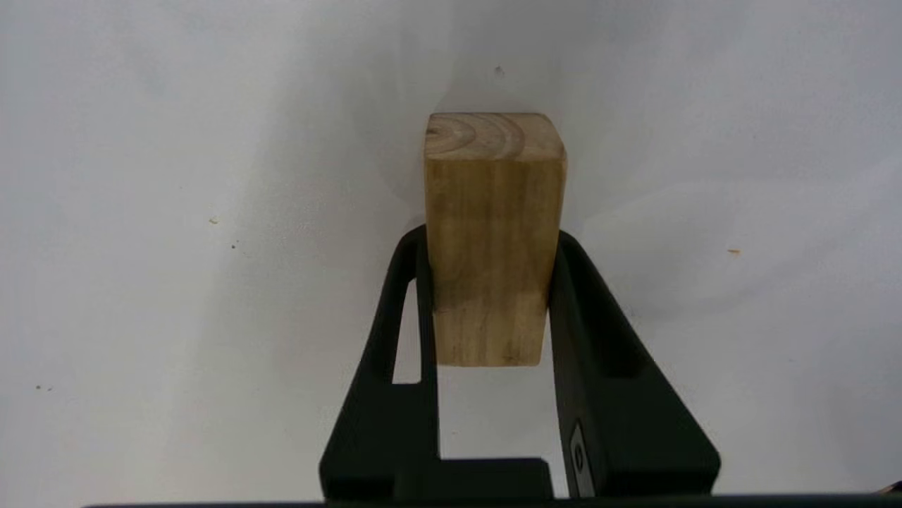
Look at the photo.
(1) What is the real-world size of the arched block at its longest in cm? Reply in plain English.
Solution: Best guess, 6.5 cm.
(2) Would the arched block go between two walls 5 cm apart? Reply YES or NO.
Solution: YES
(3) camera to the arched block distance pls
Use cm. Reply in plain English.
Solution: I'd say 10.0 cm.
